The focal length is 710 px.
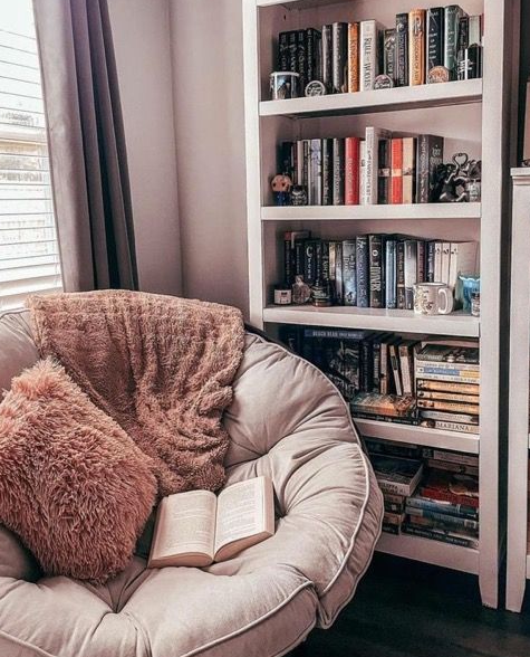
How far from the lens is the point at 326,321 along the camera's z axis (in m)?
2.23

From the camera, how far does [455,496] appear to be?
217cm

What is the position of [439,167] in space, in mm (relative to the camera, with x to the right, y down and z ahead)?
(534, -494, 2143)

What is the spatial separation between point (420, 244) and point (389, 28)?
72 centimetres

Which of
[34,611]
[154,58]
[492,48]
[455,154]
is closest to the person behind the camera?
[34,611]

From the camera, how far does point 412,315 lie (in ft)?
7.01

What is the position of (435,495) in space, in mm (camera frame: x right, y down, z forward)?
(529, 517, 2193)

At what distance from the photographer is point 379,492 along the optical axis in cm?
189

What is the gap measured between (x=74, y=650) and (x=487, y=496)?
126 centimetres

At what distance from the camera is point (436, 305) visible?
2.11m

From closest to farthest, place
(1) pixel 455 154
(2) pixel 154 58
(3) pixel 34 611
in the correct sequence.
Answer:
(3) pixel 34 611, (1) pixel 455 154, (2) pixel 154 58

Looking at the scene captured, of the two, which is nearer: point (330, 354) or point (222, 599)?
point (222, 599)

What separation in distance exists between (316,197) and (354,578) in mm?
1216

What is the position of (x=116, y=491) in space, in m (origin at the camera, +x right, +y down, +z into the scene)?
(-0.34, 0.38, 1.66)

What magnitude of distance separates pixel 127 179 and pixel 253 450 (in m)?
1.02

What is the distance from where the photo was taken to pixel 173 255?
2.85 meters

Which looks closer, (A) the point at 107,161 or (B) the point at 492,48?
(B) the point at 492,48

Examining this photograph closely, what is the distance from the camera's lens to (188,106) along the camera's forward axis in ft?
9.07

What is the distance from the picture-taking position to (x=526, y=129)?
6.58ft

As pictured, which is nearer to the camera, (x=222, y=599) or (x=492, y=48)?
(x=222, y=599)

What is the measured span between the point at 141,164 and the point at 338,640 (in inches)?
69.5

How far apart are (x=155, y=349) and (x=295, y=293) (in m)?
0.55

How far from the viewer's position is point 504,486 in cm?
222
